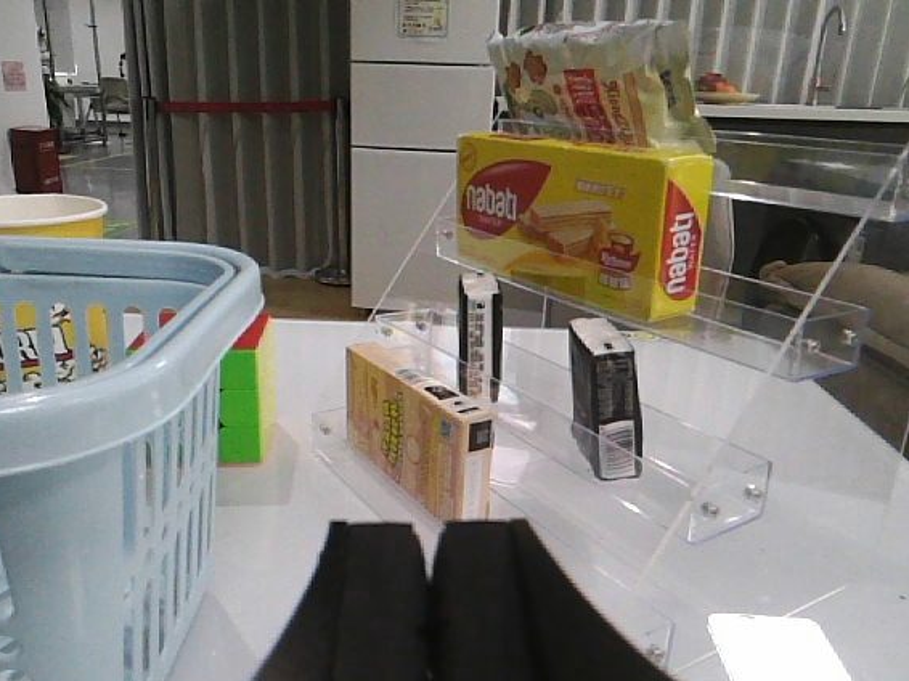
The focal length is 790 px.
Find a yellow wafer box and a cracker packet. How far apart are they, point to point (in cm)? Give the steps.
Yellow wafer box: at (593, 224), depth ≈ 46.3 cm
Cracker packet: at (604, 81), depth ≈ 47.9 cm
Gap across the image ≈ 8.9 cm
Depth gap = 47.9 − 46.3 = 1.6 cm
Distance = √(gap across the image² + depth gap²) = √(8.9² + 1.6²) = 9.0 cm
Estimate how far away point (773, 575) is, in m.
0.47
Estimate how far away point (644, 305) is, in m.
0.44
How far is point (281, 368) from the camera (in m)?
0.77
